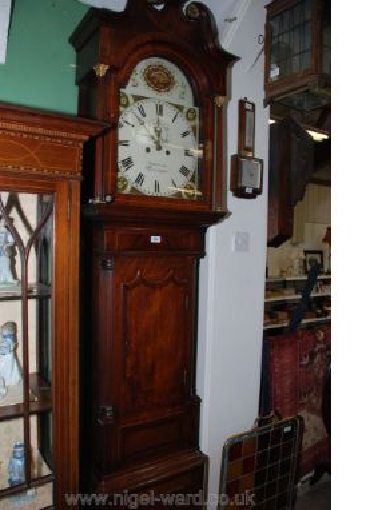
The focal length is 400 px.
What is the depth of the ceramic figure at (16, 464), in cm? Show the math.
Edge pixels: (16, 442), (16, 485)
Physical size ≈ 13.2 cm
Apparent size = 485 - 442 = 43 px
Depth = focal length · physical size / apparent size = 400 · 13.2 / 43 = 122.8 cm
